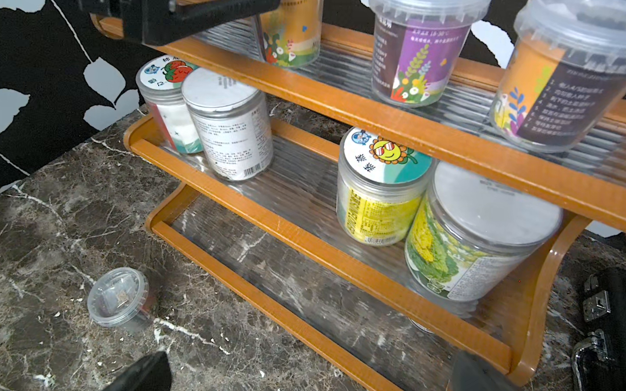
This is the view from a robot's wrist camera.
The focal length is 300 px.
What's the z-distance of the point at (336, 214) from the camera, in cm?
32.4 centimetres
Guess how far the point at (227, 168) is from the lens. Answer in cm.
34.2 centimetres
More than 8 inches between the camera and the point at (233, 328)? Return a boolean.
True
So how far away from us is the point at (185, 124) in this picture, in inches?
13.8 inches
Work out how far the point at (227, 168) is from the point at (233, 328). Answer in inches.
8.3 inches
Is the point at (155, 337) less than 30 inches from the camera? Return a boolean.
True
